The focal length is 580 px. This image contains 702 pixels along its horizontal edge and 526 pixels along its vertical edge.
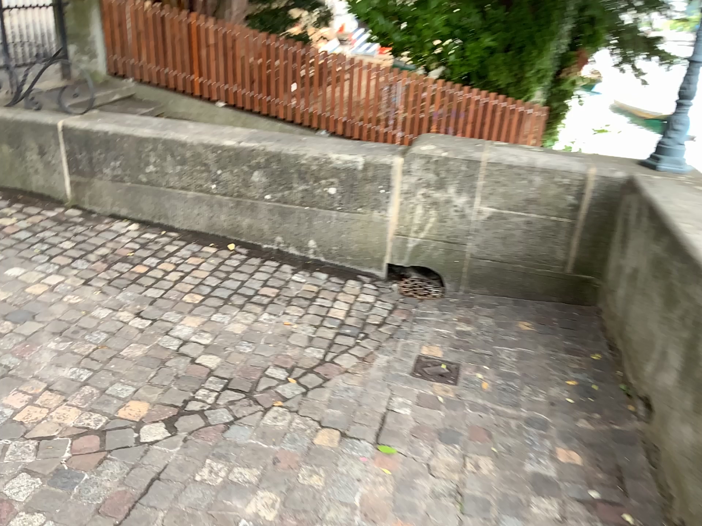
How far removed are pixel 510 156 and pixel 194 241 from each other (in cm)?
193

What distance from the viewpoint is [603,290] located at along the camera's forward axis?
10.3 feet

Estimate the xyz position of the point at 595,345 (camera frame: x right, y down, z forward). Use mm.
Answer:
(1243, 408, 2893)

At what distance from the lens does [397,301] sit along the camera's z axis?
325 cm

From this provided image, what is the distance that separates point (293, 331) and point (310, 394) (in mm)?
519

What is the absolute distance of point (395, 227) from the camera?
11.2 ft

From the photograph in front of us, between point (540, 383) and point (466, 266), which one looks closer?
point (540, 383)

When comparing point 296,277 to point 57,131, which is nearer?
point 296,277

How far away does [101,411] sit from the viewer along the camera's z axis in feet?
6.90

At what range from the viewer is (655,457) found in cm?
206

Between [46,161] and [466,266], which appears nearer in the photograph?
[466,266]

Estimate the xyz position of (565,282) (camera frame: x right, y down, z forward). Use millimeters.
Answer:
(1254, 108, 3318)

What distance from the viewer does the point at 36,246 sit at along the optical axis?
3.23 m

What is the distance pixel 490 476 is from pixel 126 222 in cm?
277

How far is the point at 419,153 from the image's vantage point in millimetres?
3266

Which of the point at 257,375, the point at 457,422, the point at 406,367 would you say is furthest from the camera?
the point at 406,367

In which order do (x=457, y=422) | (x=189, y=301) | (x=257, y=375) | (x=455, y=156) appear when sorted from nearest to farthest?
(x=457, y=422) → (x=257, y=375) → (x=189, y=301) → (x=455, y=156)

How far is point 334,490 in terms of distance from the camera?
186cm

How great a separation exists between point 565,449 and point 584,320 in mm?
1196

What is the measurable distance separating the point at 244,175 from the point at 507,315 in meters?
1.73

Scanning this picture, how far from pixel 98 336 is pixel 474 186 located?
2.07 m

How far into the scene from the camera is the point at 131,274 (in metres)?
3.09

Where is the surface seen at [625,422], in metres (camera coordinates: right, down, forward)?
(1.11, 0.63, 2.31)
